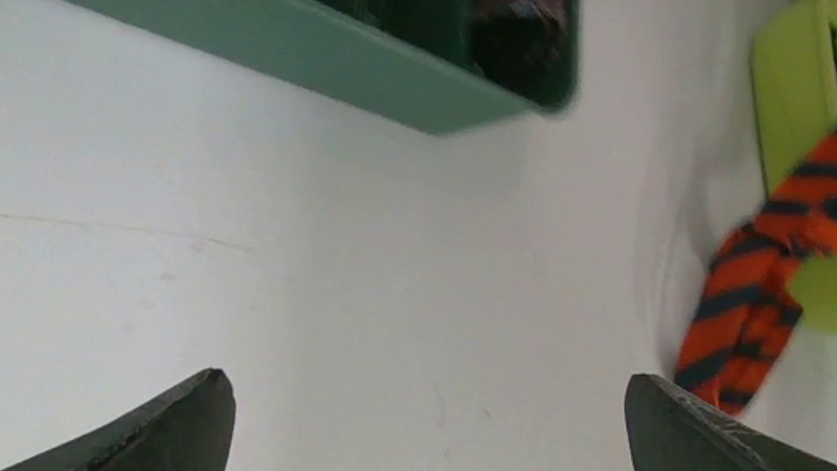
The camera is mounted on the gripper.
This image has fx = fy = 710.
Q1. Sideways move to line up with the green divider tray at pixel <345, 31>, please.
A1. I'd say 3.2 centimetres left.

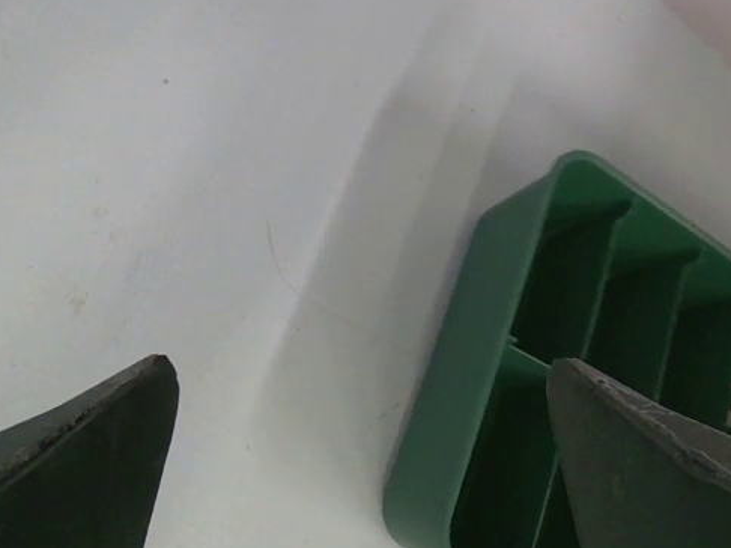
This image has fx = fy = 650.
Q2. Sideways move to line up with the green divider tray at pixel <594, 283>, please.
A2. I'd say 13.5 centimetres right.

